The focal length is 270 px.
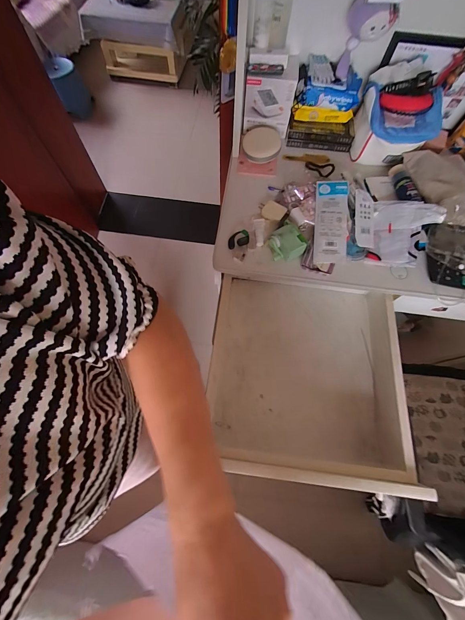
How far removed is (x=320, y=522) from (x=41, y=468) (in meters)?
1.332

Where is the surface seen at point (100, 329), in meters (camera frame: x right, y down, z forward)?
(-0.113, 0.016, 0.234)

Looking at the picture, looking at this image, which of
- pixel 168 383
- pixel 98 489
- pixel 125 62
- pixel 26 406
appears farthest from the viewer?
pixel 125 62

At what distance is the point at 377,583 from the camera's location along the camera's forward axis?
39.06 inches

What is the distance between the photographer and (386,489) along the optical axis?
51.5 cm

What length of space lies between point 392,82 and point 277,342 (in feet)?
2.351

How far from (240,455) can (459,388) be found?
2.662ft

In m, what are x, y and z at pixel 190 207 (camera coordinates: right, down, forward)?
(-0.268, -0.658, 1.687)

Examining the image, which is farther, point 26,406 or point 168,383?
point 168,383

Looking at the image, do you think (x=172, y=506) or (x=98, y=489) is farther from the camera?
(x=98, y=489)

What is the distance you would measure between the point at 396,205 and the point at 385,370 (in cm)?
40.7

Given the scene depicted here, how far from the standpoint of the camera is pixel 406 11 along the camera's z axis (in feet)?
1.893

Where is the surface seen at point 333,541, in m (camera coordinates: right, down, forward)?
(0.392, 0.896, 1.128)

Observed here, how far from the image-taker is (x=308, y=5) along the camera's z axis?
0.586 metres

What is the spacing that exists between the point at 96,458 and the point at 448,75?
3.465ft

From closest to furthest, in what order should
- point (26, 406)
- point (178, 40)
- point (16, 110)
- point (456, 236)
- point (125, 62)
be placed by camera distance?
1. point (26, 406)
2. point (456, 236)
3. point (16, 110)
4. point (178, 40)
5. point (125, 62)

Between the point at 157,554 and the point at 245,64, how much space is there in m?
0.904

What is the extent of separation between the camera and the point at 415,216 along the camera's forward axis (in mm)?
630

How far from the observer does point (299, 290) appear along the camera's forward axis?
75.3 centimetres

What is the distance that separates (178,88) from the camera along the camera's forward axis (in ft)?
6.407

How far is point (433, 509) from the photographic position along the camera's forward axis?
796 millimetres

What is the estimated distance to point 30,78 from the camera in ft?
3.472
